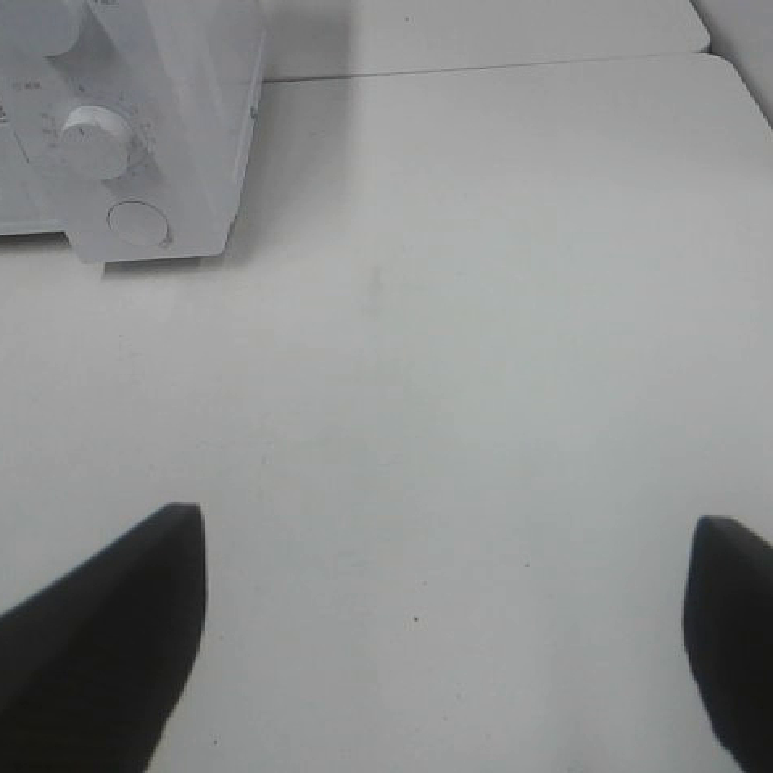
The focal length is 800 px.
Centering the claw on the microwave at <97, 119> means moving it 18.4 cm to the left and 3.6 cm up.
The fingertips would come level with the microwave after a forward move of 35.3 cm.
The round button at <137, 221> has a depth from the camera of 49.5 cm.
